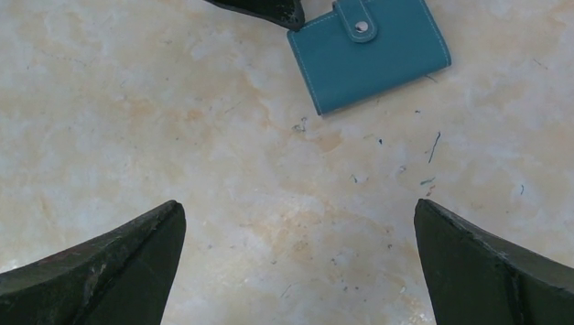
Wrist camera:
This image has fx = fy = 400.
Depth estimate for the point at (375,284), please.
~27.5 centimeters

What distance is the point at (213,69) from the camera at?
~32.8 centimeters

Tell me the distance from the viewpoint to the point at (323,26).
~29.6 centimeters

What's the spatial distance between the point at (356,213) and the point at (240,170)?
~9.4 centimeters

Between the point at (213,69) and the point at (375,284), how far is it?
~21.0 centimeters

